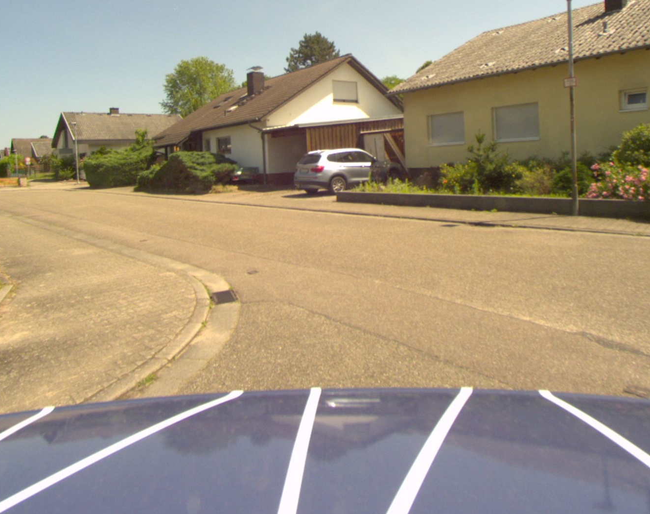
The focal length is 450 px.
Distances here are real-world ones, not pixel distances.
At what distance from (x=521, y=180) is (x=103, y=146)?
40122 mm

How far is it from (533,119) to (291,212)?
8.43 m

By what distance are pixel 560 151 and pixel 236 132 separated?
16284 mm

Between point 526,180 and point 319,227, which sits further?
point 526,180

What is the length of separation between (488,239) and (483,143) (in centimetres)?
856

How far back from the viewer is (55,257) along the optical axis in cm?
837

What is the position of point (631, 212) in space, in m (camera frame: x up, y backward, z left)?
(0.92, -8.93, -6.06)

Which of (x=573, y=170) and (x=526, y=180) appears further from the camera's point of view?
(x=526, y=180)

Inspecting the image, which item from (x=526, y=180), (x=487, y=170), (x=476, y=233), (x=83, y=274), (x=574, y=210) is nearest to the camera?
(x=83, y=274)

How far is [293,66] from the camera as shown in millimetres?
51689

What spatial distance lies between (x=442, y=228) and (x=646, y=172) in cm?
419

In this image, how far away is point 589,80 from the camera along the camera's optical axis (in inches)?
487

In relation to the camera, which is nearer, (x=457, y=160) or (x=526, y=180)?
(x=526, y=180)

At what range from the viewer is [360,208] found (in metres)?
13.1

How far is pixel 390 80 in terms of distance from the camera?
73.4m

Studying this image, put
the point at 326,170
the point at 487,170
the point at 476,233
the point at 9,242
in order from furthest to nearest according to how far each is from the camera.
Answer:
the point at 326,170
the point at 487,170
the point at 9,242
the point at 476,233

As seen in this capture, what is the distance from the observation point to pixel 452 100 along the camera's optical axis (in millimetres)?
15932

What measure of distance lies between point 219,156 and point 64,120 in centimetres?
3285

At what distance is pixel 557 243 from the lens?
7.62 meters

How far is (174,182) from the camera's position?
21.7 m

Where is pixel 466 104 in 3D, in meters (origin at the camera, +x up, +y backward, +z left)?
(5.53, -15.55, -5.17)

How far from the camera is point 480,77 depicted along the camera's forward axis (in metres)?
14.1

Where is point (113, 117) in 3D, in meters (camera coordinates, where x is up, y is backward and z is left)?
(14.99, -45.98, 22.96)
